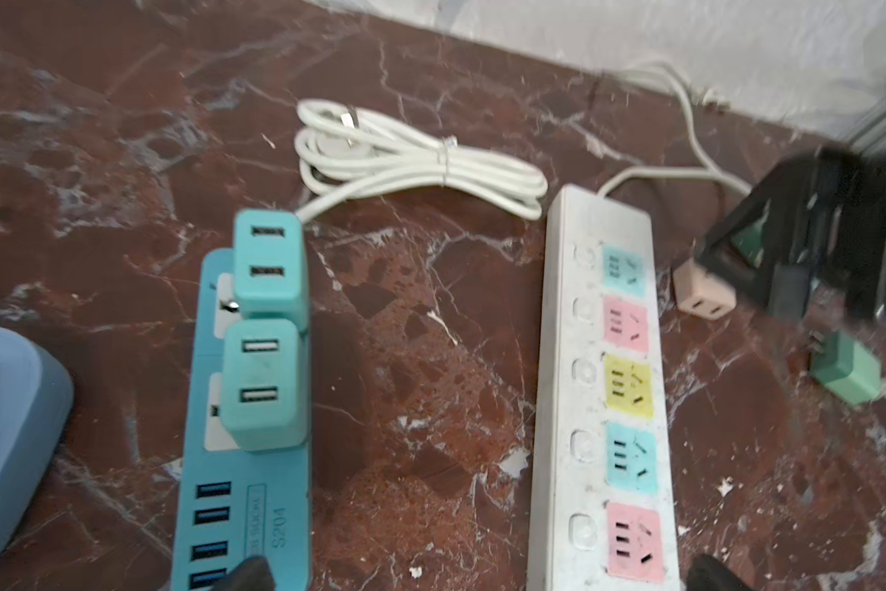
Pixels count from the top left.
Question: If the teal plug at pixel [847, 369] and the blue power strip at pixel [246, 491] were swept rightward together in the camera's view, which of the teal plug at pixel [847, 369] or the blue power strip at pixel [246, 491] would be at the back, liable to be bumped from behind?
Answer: the blue power strip

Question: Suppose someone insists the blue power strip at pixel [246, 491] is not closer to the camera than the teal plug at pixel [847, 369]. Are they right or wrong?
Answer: wrong

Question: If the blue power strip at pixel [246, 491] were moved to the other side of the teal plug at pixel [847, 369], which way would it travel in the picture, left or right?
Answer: right

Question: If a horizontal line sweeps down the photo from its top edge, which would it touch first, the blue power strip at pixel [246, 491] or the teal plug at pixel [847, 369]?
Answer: the teal plug

